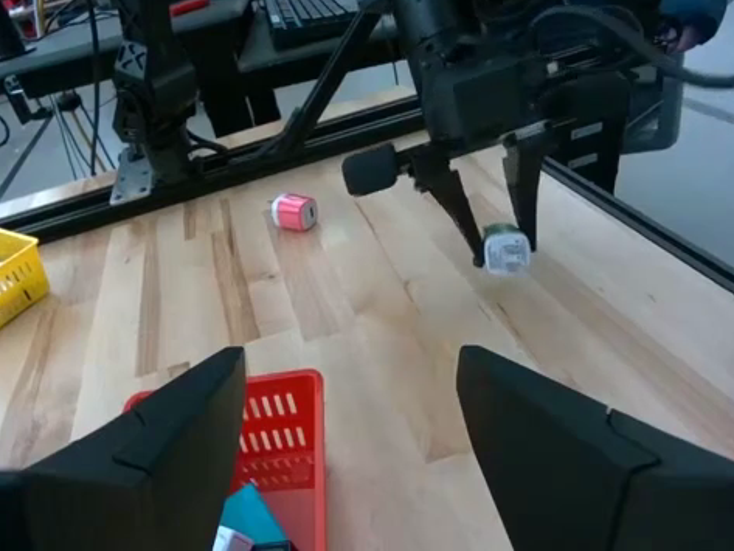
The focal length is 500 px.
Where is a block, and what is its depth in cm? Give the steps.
Location: (505, 250)
Edge pixels: (506, 224), (506, 273)
Apparent span = 273 − 224 = 49 px
Real span ≈ 3.5 cm
Depth = focal length × real span / apparent span = 500 × 3.5 / 49 = 35.7 cm
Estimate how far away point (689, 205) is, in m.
1.635
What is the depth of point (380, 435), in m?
0.292
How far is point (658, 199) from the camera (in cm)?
169.2
